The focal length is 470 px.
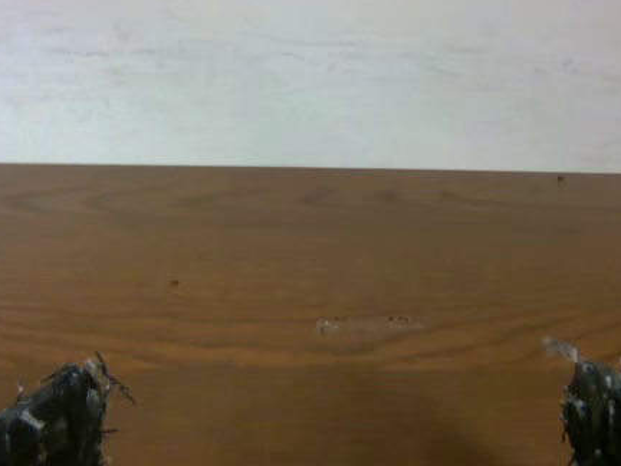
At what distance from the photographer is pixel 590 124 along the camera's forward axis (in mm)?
581

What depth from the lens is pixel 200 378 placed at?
0.313 metres

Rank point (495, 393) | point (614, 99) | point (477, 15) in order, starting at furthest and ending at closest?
point (614, 99) > point (477, 15) > point (495, 393)

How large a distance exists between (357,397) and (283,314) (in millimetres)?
97

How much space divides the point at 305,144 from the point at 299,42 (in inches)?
4.83

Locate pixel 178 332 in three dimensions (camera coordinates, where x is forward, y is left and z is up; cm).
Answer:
(35.0, 9.8, -7.5)

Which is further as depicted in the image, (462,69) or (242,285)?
(462,69)

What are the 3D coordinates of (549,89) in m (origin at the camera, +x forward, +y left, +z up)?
(0.562, -0.293, 0.175)

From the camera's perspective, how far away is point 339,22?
1.740 ft

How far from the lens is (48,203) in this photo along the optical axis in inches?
20.66

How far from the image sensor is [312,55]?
54.8 cm

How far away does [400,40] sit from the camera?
0.539 m

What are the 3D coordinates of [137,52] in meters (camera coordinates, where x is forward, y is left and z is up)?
(0.550, 0.202, 0.210)

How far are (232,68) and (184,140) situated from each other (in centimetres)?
11.1

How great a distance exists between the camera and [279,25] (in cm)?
53.3

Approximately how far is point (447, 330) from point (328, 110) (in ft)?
1.083

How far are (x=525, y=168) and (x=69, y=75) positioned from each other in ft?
1.917

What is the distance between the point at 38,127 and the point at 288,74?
32.4cm

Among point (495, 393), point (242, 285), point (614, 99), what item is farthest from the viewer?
point (614, 99)

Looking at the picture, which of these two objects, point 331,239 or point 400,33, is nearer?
point 331,239

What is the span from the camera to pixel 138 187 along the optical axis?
559 mm

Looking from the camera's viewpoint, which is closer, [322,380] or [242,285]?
[322,380]

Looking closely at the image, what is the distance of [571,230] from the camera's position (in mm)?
484
